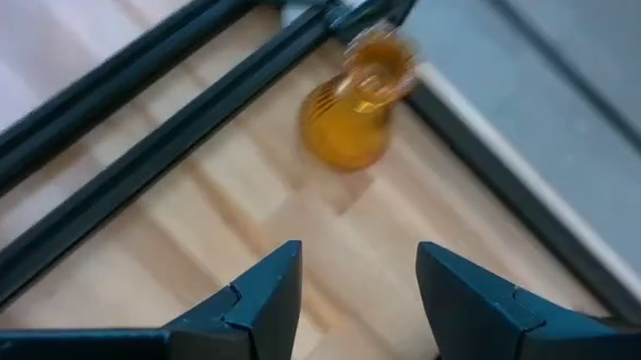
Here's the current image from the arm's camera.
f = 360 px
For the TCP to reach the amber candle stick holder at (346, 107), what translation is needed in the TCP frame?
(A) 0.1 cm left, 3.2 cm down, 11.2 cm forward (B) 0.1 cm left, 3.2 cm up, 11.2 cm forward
(B) 0.1 cm left, 3.2 cm up, 11.2 cm forward
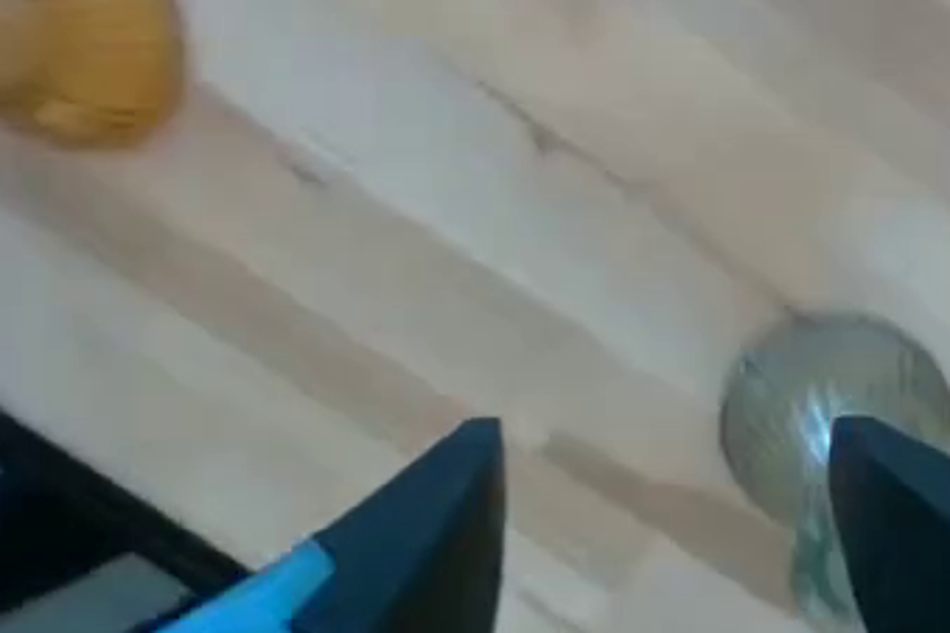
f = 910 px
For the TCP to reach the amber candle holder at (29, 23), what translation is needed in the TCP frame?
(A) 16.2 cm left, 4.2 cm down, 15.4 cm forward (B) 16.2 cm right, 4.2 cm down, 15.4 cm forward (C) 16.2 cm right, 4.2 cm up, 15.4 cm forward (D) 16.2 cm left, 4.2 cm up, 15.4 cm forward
(D) 16.2 cm left, 4.2 cm up, 15.4 cm forward
